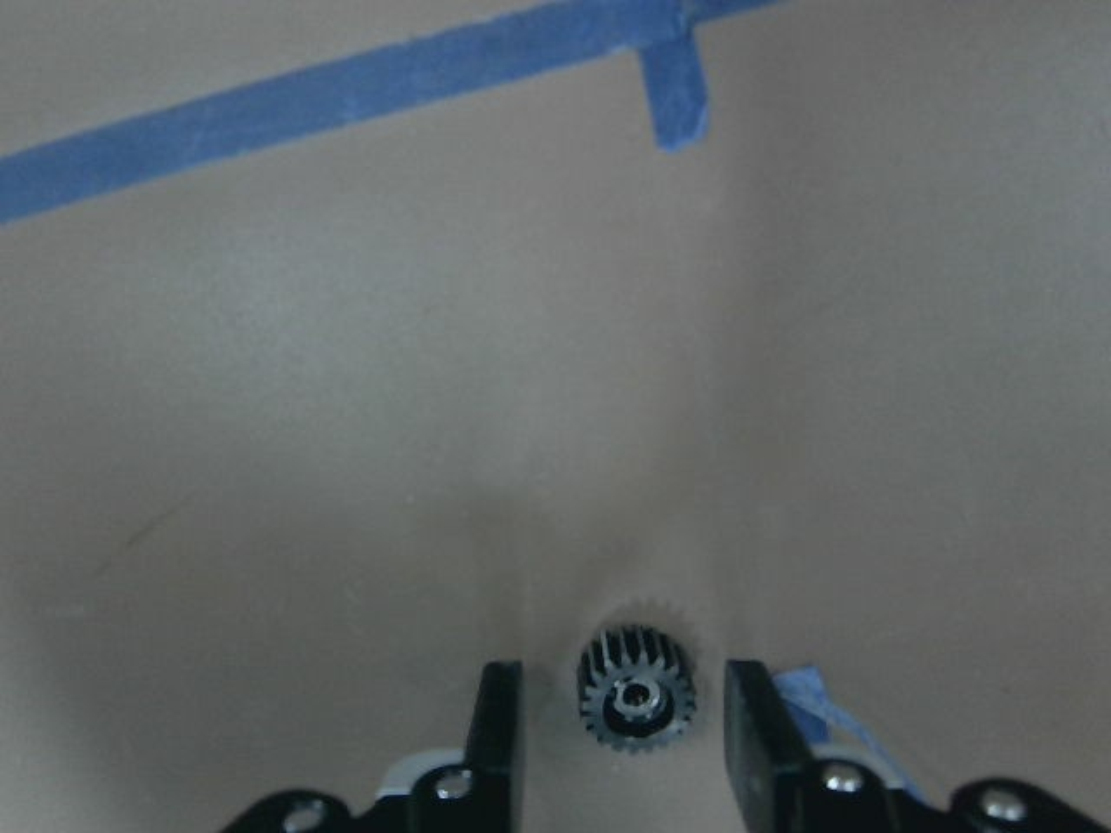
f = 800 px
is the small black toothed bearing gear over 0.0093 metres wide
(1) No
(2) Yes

(2) Yes

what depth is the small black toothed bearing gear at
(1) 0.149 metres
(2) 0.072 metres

(1) 0.149 metres

